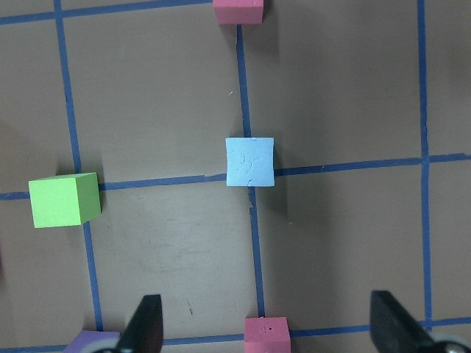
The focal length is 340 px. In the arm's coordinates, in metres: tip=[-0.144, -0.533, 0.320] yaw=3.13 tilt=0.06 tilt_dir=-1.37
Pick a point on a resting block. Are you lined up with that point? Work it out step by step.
Resting block: pixel (64, 200)
Where the gripper would land: (251, 206)
Offset right in the image: about -0.232 m
Offset up in the image: about 0.021 m
Image right, in the arm's axes = (cos(yaw), sin(yaw)) = (cos(3.13), sin(3.13)) = (-1.000, 0.012)
Image up, in the arm's axes = (-sin(yaw), cos(yaw)) = (-0.012, -1.000)
Move = offset right * image right + offset up * image up = -0.232 * (-1.000, 0.012) + 0.021 * (-0.012, -1.000) = (0.232, -0.024) m
Goal = tip + move = (-0.144, -0.533) + (0.232, -0.024) = (0.088, -0.557) m
Distance to move = sqrt(0.232^2 + (-0.024)^2) = 0.233 m
Lined up (within 0.02 m)? 0.233 >= 0.02, so no
